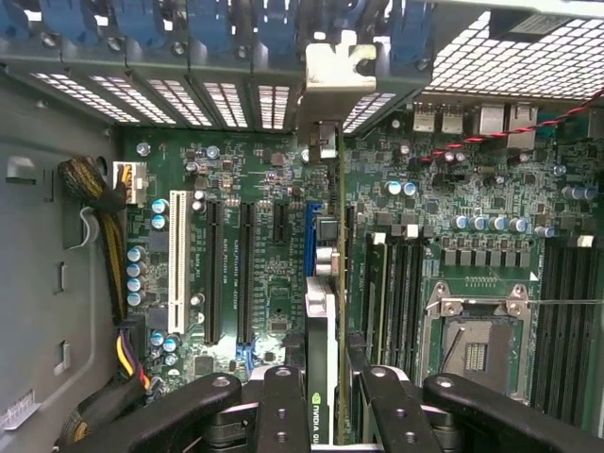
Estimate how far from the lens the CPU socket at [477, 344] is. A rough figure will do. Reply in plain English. About 253 millimetres.
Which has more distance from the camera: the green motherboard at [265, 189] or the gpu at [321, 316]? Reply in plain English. I'd go with the green motherboard.
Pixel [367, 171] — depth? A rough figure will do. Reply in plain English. 239 millimetres, roughly.
